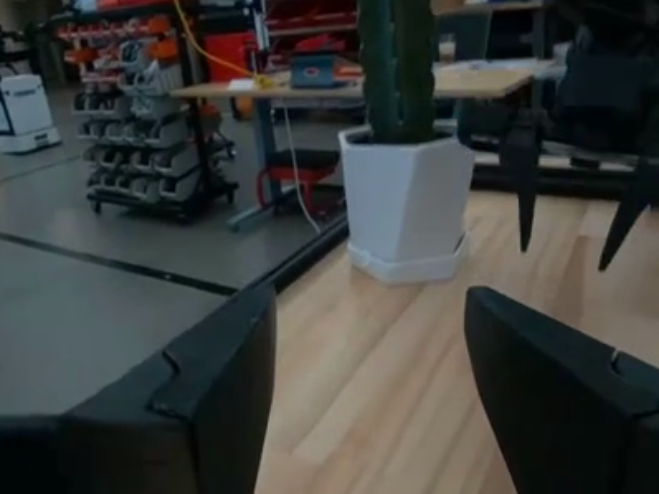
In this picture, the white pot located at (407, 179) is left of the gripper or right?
Going by the photo, right.

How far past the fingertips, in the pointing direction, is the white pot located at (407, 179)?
About 37.5 cm, forward only.

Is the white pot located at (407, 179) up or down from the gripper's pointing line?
You'd move down.

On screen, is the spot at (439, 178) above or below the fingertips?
The spot at (439, 178) appears above the fingertips in the photo.

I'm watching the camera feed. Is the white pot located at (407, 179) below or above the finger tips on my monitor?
In the camera image, the white pot located at (407, 179) is above the finger tips.

